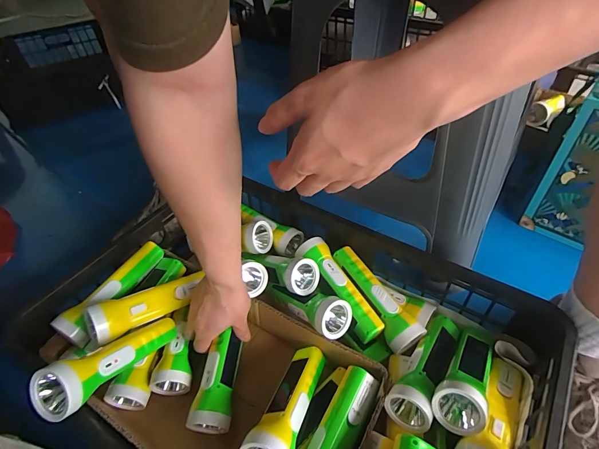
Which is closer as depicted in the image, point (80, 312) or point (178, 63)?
point (178, 63)

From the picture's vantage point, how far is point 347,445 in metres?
0.38

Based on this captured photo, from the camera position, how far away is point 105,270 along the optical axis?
52.1 cm

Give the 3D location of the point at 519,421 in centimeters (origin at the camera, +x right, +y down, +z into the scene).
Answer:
(24.6, 22.0, 38.5)

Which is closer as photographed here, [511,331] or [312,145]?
[312,145]

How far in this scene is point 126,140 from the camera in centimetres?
110.5

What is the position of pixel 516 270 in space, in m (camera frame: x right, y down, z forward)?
(0.417, 0.089, 0.662)

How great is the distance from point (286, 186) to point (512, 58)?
16.6cm

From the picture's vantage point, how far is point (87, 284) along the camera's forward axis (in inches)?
19.86

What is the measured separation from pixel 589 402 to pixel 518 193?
41.9cm

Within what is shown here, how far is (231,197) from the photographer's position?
0.34 meters

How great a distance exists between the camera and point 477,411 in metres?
0.36

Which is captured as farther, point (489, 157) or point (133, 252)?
point (133, 252)

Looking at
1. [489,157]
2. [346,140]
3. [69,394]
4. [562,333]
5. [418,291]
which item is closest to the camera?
[346,140]

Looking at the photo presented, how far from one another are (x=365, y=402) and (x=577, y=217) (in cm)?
49.5

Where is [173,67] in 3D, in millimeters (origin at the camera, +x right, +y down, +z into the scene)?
(-84, -105, 230)

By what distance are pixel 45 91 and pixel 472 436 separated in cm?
164.5

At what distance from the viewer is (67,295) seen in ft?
1.58

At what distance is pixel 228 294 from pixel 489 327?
1.177 ft

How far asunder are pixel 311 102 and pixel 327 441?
0.35 m

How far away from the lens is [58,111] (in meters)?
1.27

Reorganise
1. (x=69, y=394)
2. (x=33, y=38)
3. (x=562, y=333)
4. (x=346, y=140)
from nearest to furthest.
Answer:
(x=346, y=140)
(x=69, y=394)
(x=562, y=333)
(x=33, y=38)

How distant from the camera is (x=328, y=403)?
421 mm
